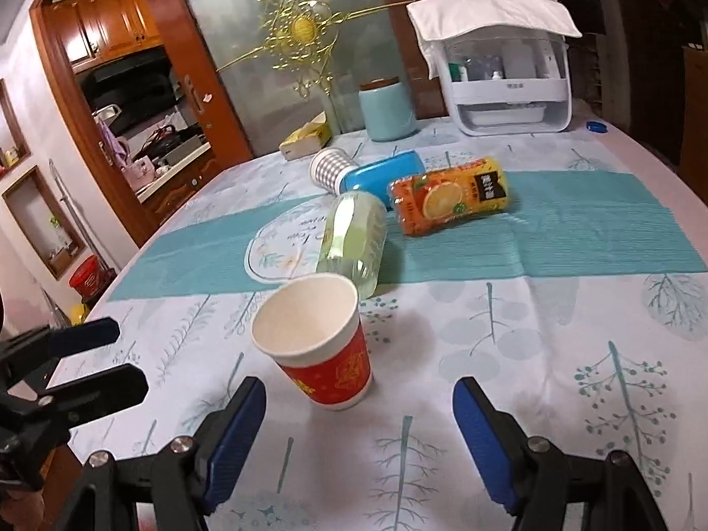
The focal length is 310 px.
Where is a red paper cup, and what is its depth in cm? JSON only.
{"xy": [308, 325], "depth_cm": 19.0}
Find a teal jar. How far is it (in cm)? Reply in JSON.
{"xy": [384, 101], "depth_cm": 54.6}
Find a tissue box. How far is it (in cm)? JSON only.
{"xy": [311, 137], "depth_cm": 66.7}
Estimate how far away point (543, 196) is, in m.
0.329
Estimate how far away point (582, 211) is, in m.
0.290
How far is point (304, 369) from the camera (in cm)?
17.5
